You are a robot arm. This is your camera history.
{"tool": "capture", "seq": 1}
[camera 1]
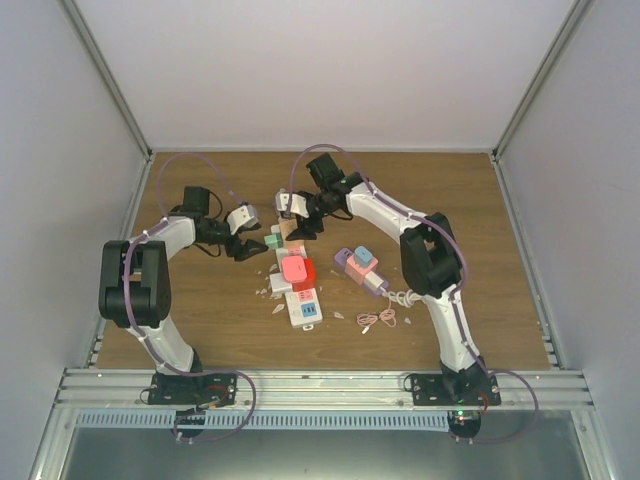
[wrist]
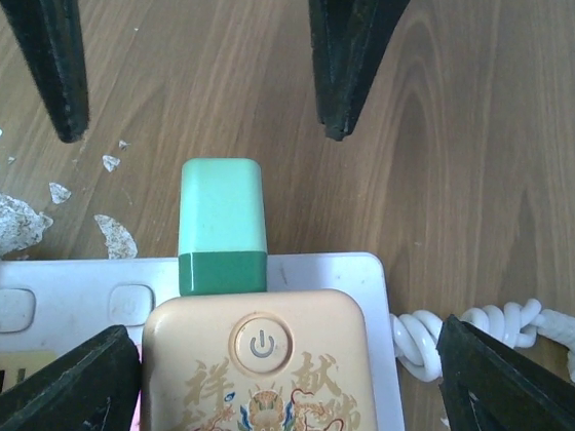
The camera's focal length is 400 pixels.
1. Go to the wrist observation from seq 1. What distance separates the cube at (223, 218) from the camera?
~12.2 cm
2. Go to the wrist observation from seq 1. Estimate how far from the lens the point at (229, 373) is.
~9.4 cm
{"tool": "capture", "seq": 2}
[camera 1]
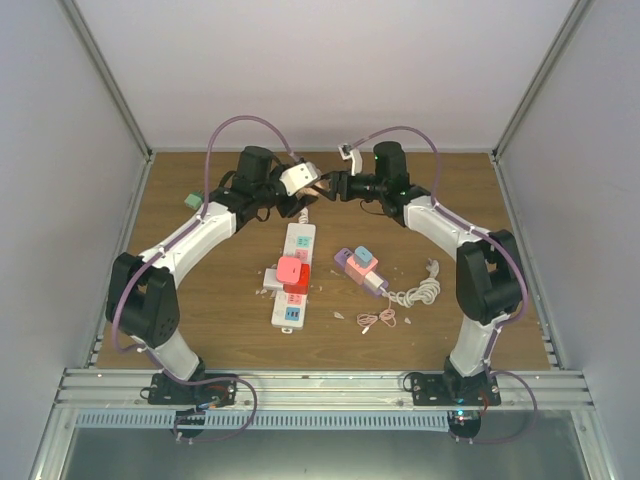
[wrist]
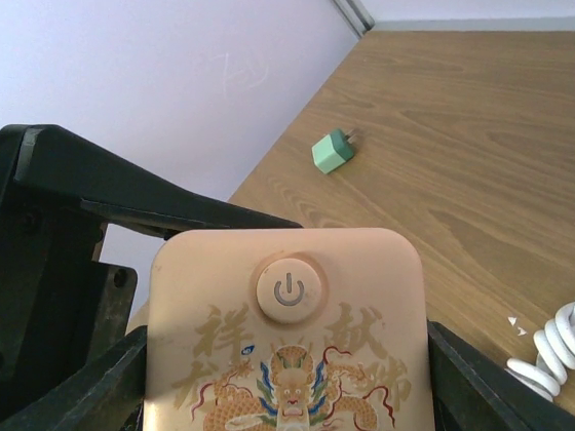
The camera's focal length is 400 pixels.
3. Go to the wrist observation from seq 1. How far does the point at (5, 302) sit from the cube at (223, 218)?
~8.9 cm
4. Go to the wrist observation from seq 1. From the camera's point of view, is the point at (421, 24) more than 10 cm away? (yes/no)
yes
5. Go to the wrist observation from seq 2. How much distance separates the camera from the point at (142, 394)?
~8.3 cm
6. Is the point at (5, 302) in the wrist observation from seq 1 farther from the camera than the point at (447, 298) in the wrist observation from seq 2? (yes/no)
no
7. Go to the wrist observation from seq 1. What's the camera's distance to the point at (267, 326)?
~9.7 cm
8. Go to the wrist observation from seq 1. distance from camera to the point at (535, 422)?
~6.2 cm
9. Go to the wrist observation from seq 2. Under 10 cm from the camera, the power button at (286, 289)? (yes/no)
yes
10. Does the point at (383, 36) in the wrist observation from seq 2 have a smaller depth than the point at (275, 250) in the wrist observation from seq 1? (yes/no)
no
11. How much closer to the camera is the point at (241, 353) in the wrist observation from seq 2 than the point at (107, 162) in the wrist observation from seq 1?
12.0 cm
